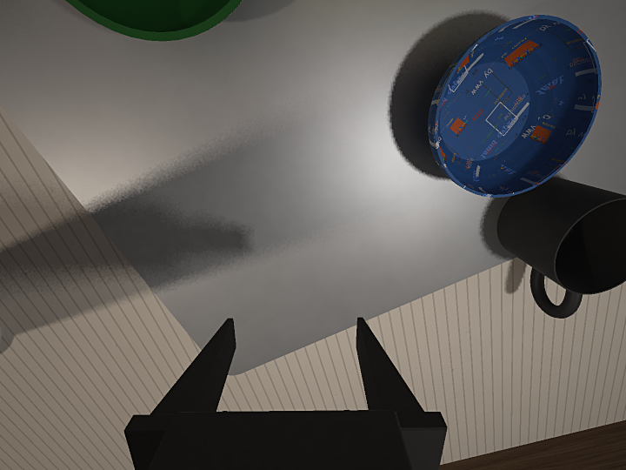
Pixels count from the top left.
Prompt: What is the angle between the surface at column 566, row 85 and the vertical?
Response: roughly 26°

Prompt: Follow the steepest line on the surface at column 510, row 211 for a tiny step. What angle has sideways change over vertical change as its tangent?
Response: roughly 0°

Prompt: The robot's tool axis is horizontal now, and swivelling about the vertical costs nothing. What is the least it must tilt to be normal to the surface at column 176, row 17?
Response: roughly 38°

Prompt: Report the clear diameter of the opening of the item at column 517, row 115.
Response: roughly 9.7 cm

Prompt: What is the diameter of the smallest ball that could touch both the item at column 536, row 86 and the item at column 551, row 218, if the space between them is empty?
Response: roughly 2.2 cm

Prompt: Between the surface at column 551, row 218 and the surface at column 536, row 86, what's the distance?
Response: roughly 8.9 cm

